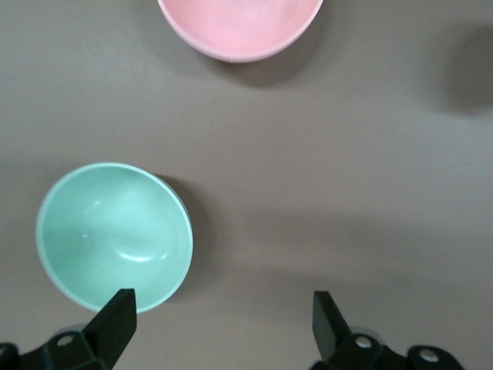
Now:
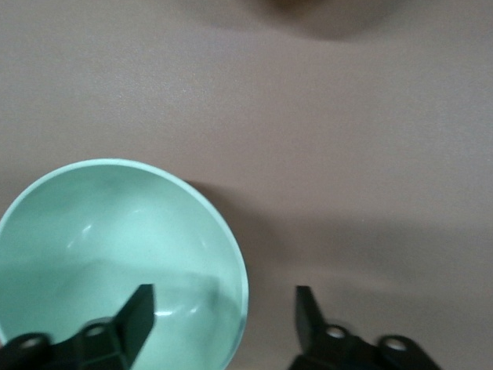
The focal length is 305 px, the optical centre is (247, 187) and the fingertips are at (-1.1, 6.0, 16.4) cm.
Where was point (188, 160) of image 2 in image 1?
[163, 162]
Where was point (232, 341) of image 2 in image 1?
[183, 273]
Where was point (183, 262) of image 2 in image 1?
[157, 228]
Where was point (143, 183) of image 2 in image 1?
[134, 177]
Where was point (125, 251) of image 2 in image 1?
[120, 219]
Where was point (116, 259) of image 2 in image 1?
[115, 223]
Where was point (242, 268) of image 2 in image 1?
[190, 235]
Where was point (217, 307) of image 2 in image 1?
[177, 256]
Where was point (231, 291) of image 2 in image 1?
[184, 247]
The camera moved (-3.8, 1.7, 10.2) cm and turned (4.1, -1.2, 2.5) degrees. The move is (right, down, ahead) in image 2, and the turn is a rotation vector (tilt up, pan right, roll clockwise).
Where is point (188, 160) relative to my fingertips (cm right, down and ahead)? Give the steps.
Same point in image 1: (163, 162)
Lens distortion: small
Corrected for the turn = (163, 162) rotated by (-4.1, 1.2, -2.5) degrees = (170, 187)
Disparity in y = 187 - 160 = 27 px
Pixels from centre = 187 - 187 = 0 px
Depth = (focal length * move down - pixels from centre * move ahead) / disparity = (305 * 1.7 - 0 * 10.2) / 27 = (518.5 - 0) / 27 = 518.5 / 27 = 19.2 cm
Right of the camera = (x - centre x) * depth / focal length = (188 - 247) * 19.2 / 305 = -3.7 cm
Down from the camera = (y - centre y) * depth / focal length = (160 - 187) * 19.2 / 305 = -1.7 cm
Offset = (right, down, depth) - fingertips = (-3.7, -1.7, 19.2) - (-1.1, 6.0, 16.4) = (-2.6, -7.7, 2.8) cm
If I closed now, would that point be between the fingertips? no
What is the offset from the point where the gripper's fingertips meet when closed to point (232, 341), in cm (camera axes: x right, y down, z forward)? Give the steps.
Same point in image 1: (183, 273)
Lens distortion: small
Corrected for the turn = (183, 273) rotated by (-4.1, 1.2, -2.5) degrees = (193, 299)
Disparity in y = 299 - 341 = -42 px
Pixels from centre = 299 - 187 = 112 px
Depth = (focal length * move down - pixels from centre * move ahead) / disparity = (305 * 1.7 - 112 * 10.2) / (-42) = (518.5 - 1142.4) / (-42) = -623.9 / (-42) = 14.9 cm
Right of the camera = (x - centre x) * depth / focal length = (232 - 247) * 14.9 / 305 = -0.7 cm
Down from the camera = (y - centre y) * depth / focal length = (341 - 187) * 14.9 / 305 = 7.5 cm
Offset = (right, down, depth) - fingertips = (-0.7, 7.5, 14.9) - (-1.1, 6.0, 16.4) = (0.4, 1.5, -1.5) cm
If I closed now, would that point be between the fingertips? maybe
